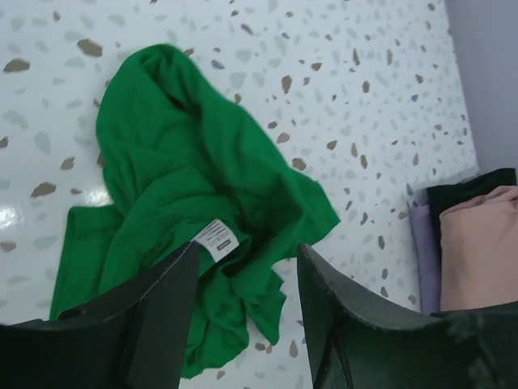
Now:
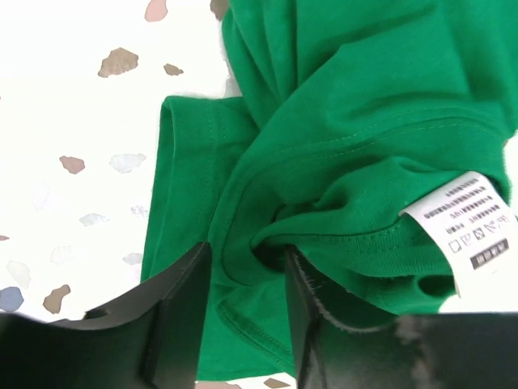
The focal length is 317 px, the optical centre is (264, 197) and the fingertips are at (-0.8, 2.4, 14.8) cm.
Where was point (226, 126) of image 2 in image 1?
[104, 218]
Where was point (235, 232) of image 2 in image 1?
[119, 273]
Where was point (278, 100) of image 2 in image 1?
[132, 203]
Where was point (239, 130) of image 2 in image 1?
[111, 220]
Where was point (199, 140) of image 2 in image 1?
[90, 227]
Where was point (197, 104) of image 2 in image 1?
[89, 209]
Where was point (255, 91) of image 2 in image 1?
[120, 200]
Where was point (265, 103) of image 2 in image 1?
[125, 205]
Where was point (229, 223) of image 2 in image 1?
[115, 268]
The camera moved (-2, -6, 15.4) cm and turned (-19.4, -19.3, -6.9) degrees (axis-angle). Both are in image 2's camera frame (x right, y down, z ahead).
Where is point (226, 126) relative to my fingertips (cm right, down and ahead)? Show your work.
Same point in image 1: (104, 218)
Lens distortion: small
Without the rotation = (104, 218) rotated by (19.4, 19.3, 6.9) degrees = (224, 99)
Shift in y = 99 − 126 = -27 px
Pixels from centre = 99 − 197 = -98 px
Depth = (focal length × move down − pixels from centre × move ahead) ÷ shift = (317 × (-6) − (-98) × 15.4) ÷ (-27) = (-1902 − (-1509.2)) ÷ (-27) = -392.8 ÷ (-27) = 14.5 cm
Right of the camera = (x − centre x) × depth ÷ focal length = (226 − 264) × 14.5 ÷ 317 = -1.7 cm
Down from the camera = (y − centre y) × depth ÷ focal length = (126 − 197) × 14.5 ÷ 317 = -3.2 cm
Offset = (right, down, depth) − fingertips = (-1.7, -3.2, 14.5) − (-0.8, 2.4, 14.8) = (-0.9, -5.6, -0.3) cm
Would closing now pinch that exact spot? no
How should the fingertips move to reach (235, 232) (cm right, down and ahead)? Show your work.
Same point in image 1: (119, 273)
Lens distortion: small
Without the rotation = (119, 273) rotated by (19.4, 19.3, 6.9) degrees = (236, 152)
Shift in y = 152 − 232 = -80 px
Pixels from centre = 152 − 197 = -45 px
Depth = (focal length × move down − pixels from centre × move ahead) ÷ shift = (317 × (-6) − (-45) × 15.4) ÷ (-80) = (-1902 − (-693)) ÷ (-80) = -1209 ÷ (-80) = 15.1 cm
Right of the camera = (x − centre x) × depth ÷ focal length = (235 − 264) × 15.1 ÷ 317 = -1.4 cm
Down from the camera = (y − centre y) × depth ÷ focal length = (232 − 197) × 15.1 ÷ 317 = 1.7 cm
Offset = (right, down, depth) − fingertips = (-1.4, 1.7, 15.1) − (-0.8, 2.4, 14.8) = (-0.6, -0.7, 0.3) cm
Would closing now pinch that exact spot? maybe
